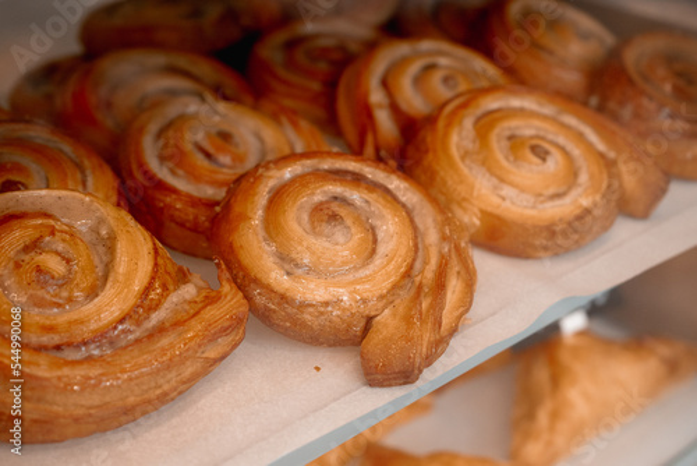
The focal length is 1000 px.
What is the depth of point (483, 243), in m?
0.46
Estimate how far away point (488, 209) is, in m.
0.45
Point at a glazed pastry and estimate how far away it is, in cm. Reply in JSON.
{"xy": [347, 258], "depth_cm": 39.3}
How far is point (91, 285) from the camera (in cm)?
35.7
